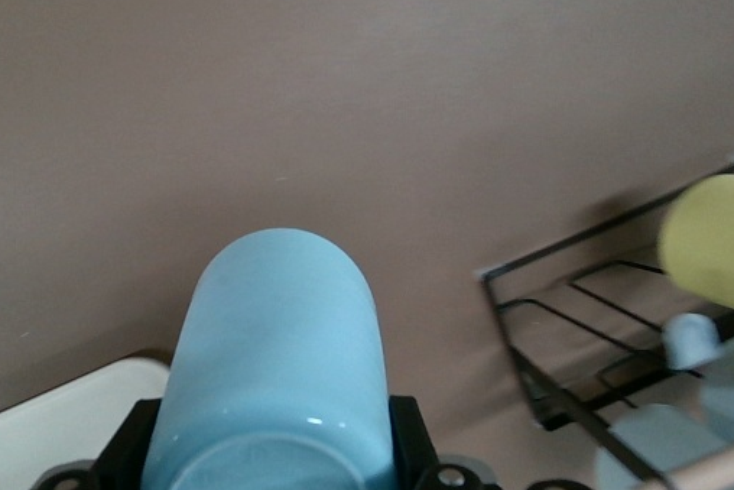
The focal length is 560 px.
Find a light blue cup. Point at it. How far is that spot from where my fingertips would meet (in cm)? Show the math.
Where the fingertips would meet: at (277, 421), depth ~ 16.4 cm
Light blue cup: at (270, 456), depth ~ 11.1 cm
Forward = object depth - fingertip depth = 11.1 - 16.4 = -5.3 cm
Right of the fingertips ~ 0.2 cm
Down from the fingertips ~ -1.3 cm
Straight-line distance = sqrt(forward**2 + right**2 + down**2) = sqrt((-5.3)**2 + 0.2**2 + (-1.3)**2) = 5.5 cm
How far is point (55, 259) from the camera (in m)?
0.384
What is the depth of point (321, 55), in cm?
38.0
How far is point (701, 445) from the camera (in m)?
0.308
